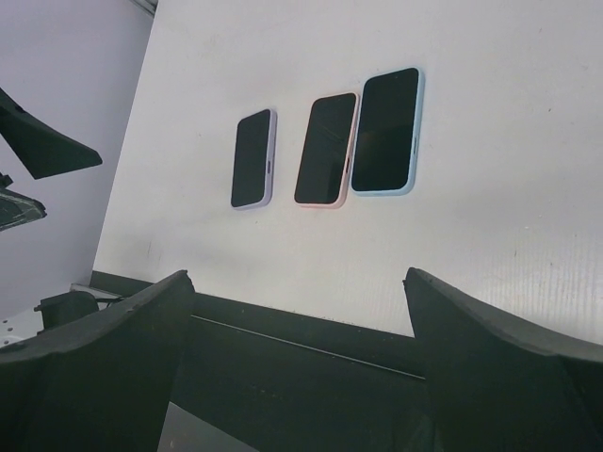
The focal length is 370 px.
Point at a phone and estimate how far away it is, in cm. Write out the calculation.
Pixel: (323, 179)
Edges: (318, 206), (337, 95)
Size in the image = sqrt((337 - 318)**2 + (206 - 95)**2) = 113 px
True size ~ 14.8 cm
Depth = focal length * true size / size in the image = 370 * 14.8 / 113 = 48.5 cm
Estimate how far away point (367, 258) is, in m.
0.407
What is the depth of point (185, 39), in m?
0.771
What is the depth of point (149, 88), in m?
0.823
